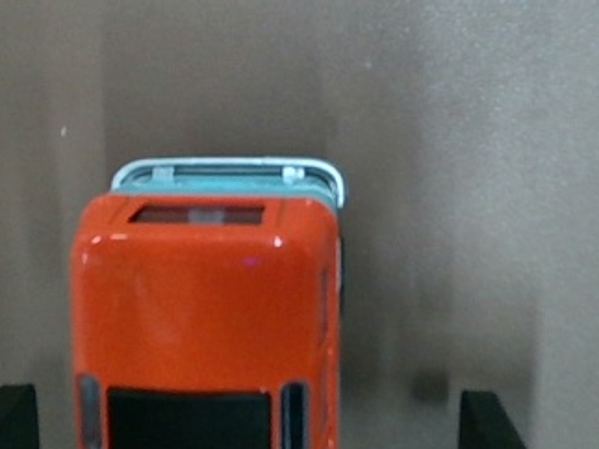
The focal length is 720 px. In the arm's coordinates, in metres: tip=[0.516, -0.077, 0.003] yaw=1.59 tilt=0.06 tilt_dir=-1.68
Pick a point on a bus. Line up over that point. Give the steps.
Bus: pixel (206, 256)
Spot straight below the gripper: (255, 409)
Error right in the image ≈ -0.001 m
Error up in the image ≈ 0.048 m
Image right, in the arm's axes = (cos(yaw), sin(yaw)) = (cos(1.59), sin(1.59)) = (-0.019, 1.000)
Image up, in the arm's axes = (-sin(yaw), cos(yaw)) = (-1.000, -0.019)
Move = error right × image right + error up × image up = -0.001 × (-0.019, 1.000) + 0.048 × (-1.000, -0.019) = (-0.048, -0.002) m
New position = tip + move = (0.516, -0.077) + (-0.048, -0.002) = (0.468, -0.079) m
Length of the move = √((-0.048)² + (-0.002)²) = 0.048 m
Lined up before moving (within 0.02 m)? 0.048 ≥ 0.02, so no
